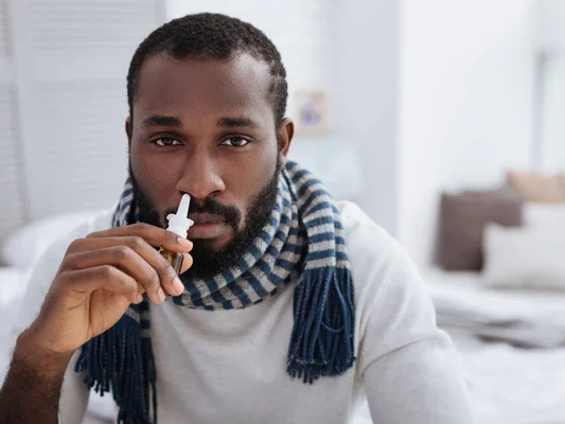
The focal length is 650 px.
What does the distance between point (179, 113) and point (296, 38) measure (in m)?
2.73

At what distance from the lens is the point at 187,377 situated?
1.15 m

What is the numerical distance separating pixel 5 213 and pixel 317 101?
1725mm

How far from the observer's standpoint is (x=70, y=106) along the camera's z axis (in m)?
2.82

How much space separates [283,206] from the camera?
1141mm

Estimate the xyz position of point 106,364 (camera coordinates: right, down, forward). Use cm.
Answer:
(-30, 26, 111)

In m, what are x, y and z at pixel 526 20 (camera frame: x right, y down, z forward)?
(1.31, -1.03, 3.53)

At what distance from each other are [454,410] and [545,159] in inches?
116

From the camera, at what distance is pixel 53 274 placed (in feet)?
3.74

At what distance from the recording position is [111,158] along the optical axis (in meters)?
2.97

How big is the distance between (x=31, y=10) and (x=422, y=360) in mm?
2331

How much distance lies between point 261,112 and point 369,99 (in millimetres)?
2523

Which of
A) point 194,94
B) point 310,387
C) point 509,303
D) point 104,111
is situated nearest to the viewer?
point 194,94

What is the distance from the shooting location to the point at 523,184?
3.33m

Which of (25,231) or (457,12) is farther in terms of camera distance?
(457,12)

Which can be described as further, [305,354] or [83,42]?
[83,42]

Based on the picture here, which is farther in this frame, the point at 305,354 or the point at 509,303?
the point at 509,303

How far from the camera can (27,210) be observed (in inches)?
109

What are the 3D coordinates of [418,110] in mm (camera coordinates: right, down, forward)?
(684, -510, 3306)

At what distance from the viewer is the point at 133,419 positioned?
1144mm

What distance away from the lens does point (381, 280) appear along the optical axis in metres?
1.10

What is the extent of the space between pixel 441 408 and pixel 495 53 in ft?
9.50

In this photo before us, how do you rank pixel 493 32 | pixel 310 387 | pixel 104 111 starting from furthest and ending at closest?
pixel 493 32 > pixel 104 111 > pixel 310 387
